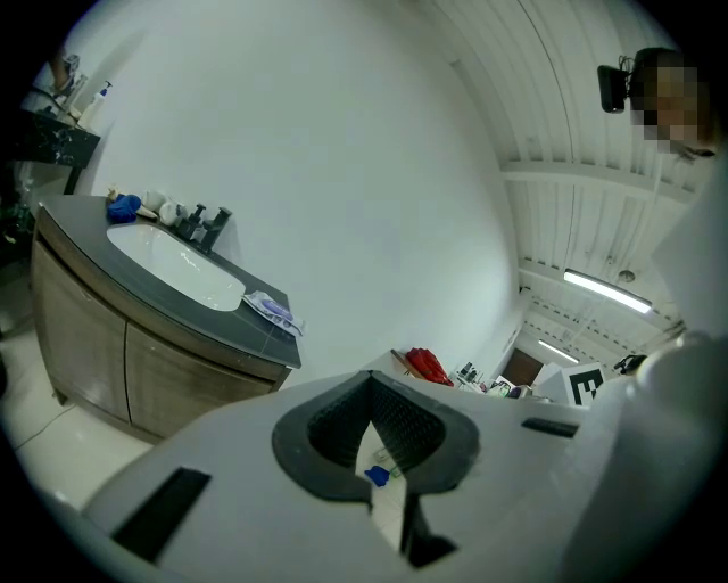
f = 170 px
| farther from lens, the spot at (262, 207) or the spot at (431, 280) | The spot at (431, 280) |
| distance between the spot at (410, 269) and the spot at (262, 207) | 39 inches |
| farther one between the spot at (316, 354) and the spot at (324, 216) | The spot at (316, 354) |
| depth reading for the spot at (410, 269) | 47 inches |
| the spot at (425, 321) range from camera | 58 inches |
| estimated 3D distance, the spot at (316, 354) to the spot at (425, 321) | 38 inches |
| the spot at (236, 346) z-depth | 13 inches |
| straight-line distance the spot at (236, 346) to the spot at (324, 216) | 28 inches |
